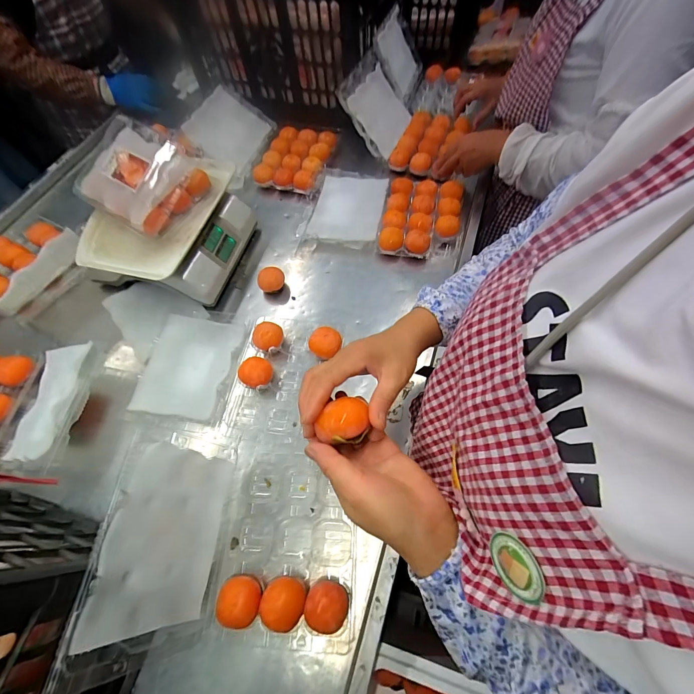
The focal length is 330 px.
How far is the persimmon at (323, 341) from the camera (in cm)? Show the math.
Opposite edges: (307, 343), (342, 343)
True span ~ 6.1 cm
Apparent span = 342 - 307 = 35 px
Depth = focal length * true span / apparent span = 330 * 6.1 / 35 = 57.5 cm
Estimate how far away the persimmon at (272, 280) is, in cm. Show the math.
Opposite edges: (270, 266), (270, 294)
True span ~ 5.7 cm
Apparent span = 294 - 266 = 28 px
Depth = focal length * true span / apparent span = 330 * 5.7 / 28 = 67.2 cm
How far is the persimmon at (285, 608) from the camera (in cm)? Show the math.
Opposite edges: (283, 575), (283, 633)
True span ~ 7.3 cm
Apparent span = 633 - 575 = 58 px
Depth = focal length * true span / apparent span = 330 * 7.3 / 58 = 41.5 cm
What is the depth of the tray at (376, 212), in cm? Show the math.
Opposite edges: (312, 212), (462, 223)
True span ~ 32.9 cm
Apparent span = sqrt((462 - 312)**2 + (223 - 212)**2) = 150 px
Depth = focal length * true span / apparent span = 330 * 32.9 / 150 = 72.4 cm
